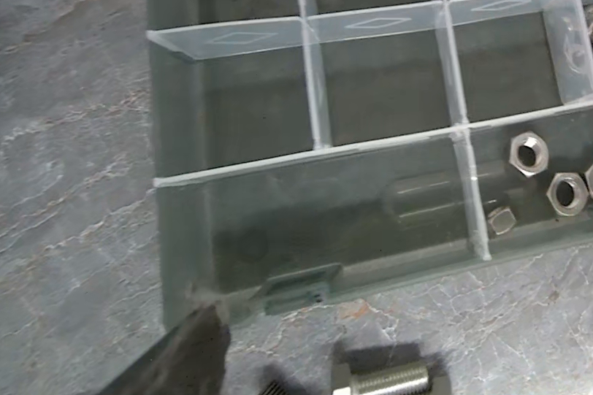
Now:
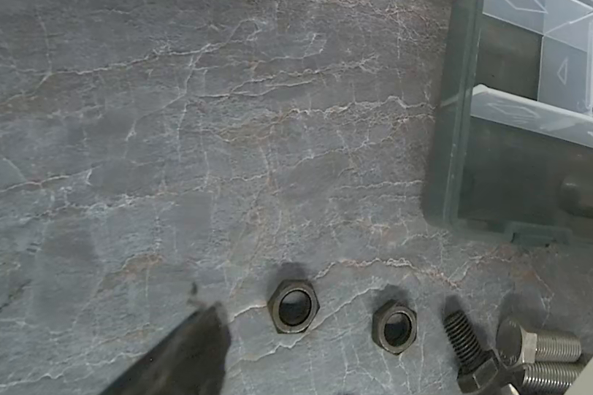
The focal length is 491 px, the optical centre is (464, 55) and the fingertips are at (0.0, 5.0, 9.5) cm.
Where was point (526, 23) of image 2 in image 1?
[278, 45]
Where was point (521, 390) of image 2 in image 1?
out of view
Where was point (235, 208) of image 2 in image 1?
[12, 363]
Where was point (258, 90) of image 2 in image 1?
[5, 244]
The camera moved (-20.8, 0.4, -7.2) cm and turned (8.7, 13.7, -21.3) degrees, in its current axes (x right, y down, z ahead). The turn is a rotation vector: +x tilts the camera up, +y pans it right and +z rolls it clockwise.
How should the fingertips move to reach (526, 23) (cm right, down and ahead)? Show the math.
Same point in image 1: (278, 45)
Lens distortion: small
With the camera's turn undone = (278, 45) rotated by (-8.7, -13.7, 21.3) degrees = (136, 23)
Parallax in x = 136 − 526 = -390 px
Pixels from centre = 136 − 464 = -328 px
Depth = (focal length × move right − pixels from centre × move ahead) ÷ parallax = (491 × (-20.8) − (-328) × (-7.2)) ÷ (-390) = (-10212.8 − 2361.6) ÷ (-390) = -12574.4 ÷ (-390) = 32.2 cm
Right of the camera = (x − centre x) × depth ÷ focal length = (526 − 464) × 32.2 ÷ 491 = 4.1 cm
Down from the camera = (y − centre y) × depth ÷ focal length = (23 − 55) × 32.2 ÷ 491 = -2.1 cm
From the fingertips = (right, down, depth) − fingertips = (4.1, -2.1, 32.2) − (0.0, 5.0, 9.5) = (4.1, -7.1, 22.7) cm
Between the fingers? no
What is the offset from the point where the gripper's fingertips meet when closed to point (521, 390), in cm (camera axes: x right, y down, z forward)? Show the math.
Same point in image 1: out of view, so can't triangulate
Estimated depth ≈ 26.9 cm
Right of the camera ≈ 3.1 cm
Down from the camera ≈ 17.3 cm
From the fingertips = (right, down, depth) − fingertips = (3.1, 17.3, 26.9) − (0.0, 5.0, 9.5) = (3.1, 12.3, 17.4) cm
Between the fingers? no
